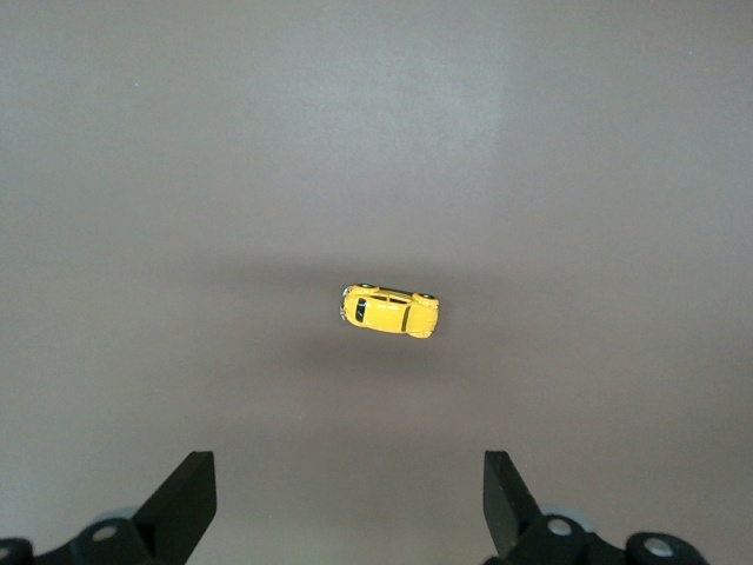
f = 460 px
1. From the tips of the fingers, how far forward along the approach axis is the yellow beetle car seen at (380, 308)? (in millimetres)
Looks like 325 millimetres.
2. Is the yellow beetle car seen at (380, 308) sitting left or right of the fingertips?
Going by the photo, right.
